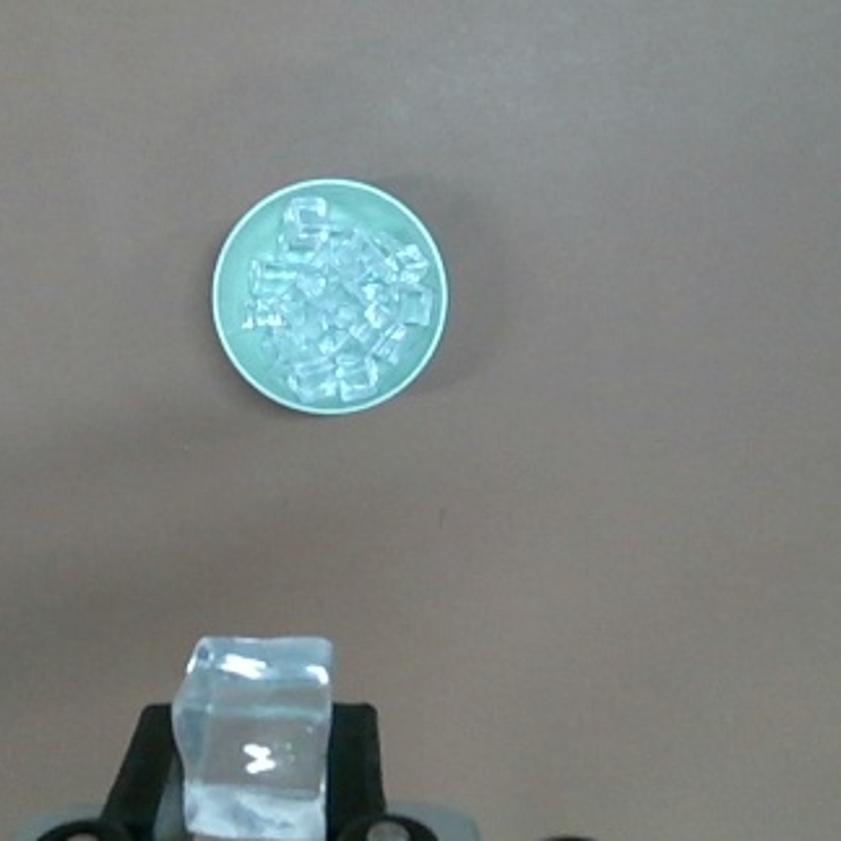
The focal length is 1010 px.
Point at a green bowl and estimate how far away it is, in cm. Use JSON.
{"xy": [378, 212], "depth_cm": 58.0}
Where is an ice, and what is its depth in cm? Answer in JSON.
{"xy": [251, 706], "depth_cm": 14.9}
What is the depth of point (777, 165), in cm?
60.4
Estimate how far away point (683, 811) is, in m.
0.676
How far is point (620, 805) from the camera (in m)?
0.677
